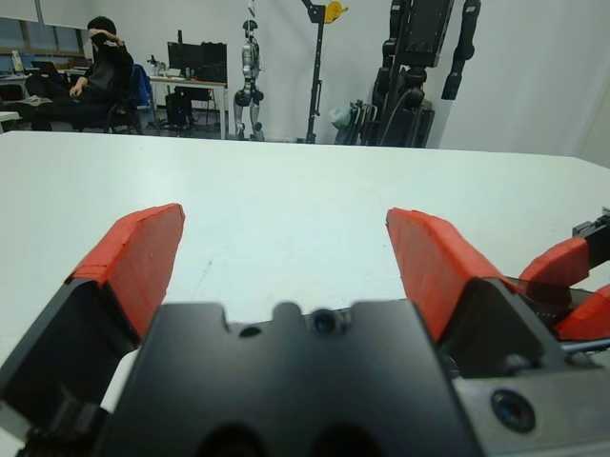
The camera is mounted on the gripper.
Tell me how far into the scene pixel (124, 341) sits, measured from the camera.
A. 11.8 in
B. 3.4 in
C. 6.3 in
-> B
Estimate how far from the lens pixel (284, 382) is.
A. 3.6 in
B. 14.3 in
C. 1.8 in
D. 7.2 in
-> C
Guess how far pixel (451, 402) is from the lens.
A. 0.8 in
B. 1.7 in
-> B
Give me the depth of pixel (260, 373).
A. 0.9 in
B. 1.9 in
-> B
Estimate how far from the lens pixel (163, 382) is.
A. 0.5 in
B. 1.8 in
C. 0.9 in
D. 3.6 in
-> B
Need depth of pixel (145, 404) from the camera.
A. 12.7 in
B. 6.5 in
C. 1.7 in
D. 3.4 in
-> C
For the log: distance between pixel (124, 341) and pixel (145, 404)?
A. 2.0 in
B. 4.2 in
C. 8.9 in
D. 18.9 in
-> A
Calculate the distance from pixel (451, 402) to pixel (284, 382).
A. 0.5 in
B. 1.0 in
-> B
